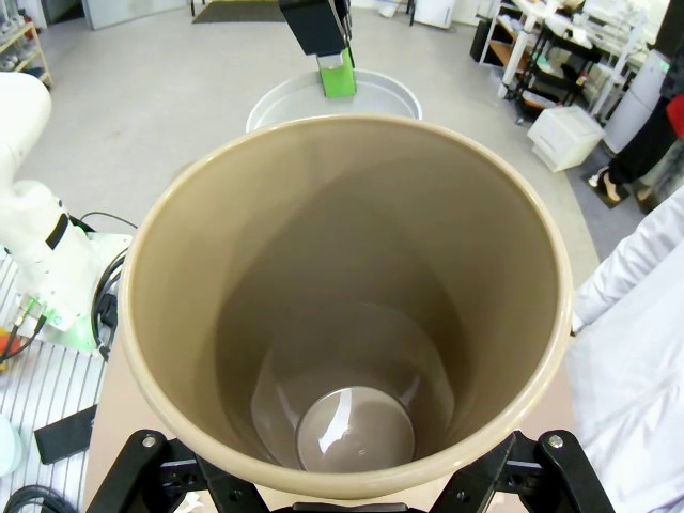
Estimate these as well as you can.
### How far back from the lens is pixel (456,306)? Roughly is fine. Tell me briefly.
Roughly 13 centimeters from the viewpoint.

### If you measured from the camera, would pixel (591,140) or pixel (405,306) be closer? Answer in a sentence.
Pixel (405,306) is closest.

### Give the depth of pixel (28,375) relative to the camera. Roughly is fine. Answer in a sentence.
It's about 50 centimeters away.

### Seen from the camera, which is farther off, pixel (65,141) or pixel (210,339)? Answer in a sentence.
Pixel (65,141) is the more distant one.

